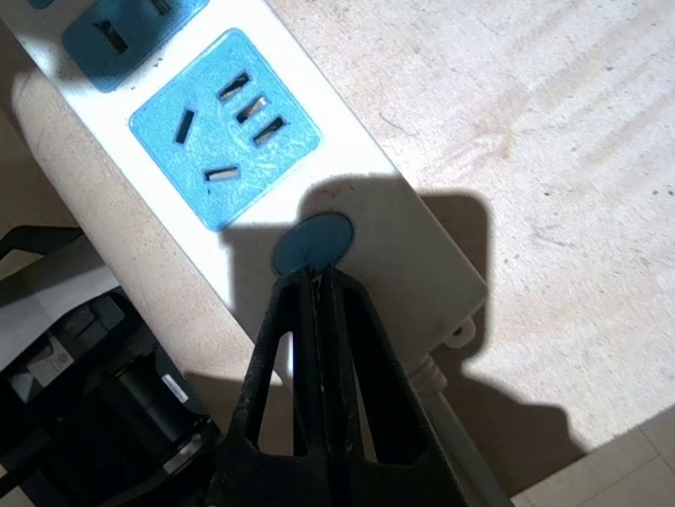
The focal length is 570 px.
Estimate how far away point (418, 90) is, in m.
0.14
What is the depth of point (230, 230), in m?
0.14
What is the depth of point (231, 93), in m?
0.14
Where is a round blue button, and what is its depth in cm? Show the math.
Location: (313, 240)
Opposite edges: (270, 256), (354, 232)
Size in pixels = √((354 - 270)² + (256 - 232)²) = 87 px
Actual size ≈ 2.2 cm
Distance from the camera = focal length × actual size / size in pixels = 570 × 2.2 / 87 = 14.4 cm
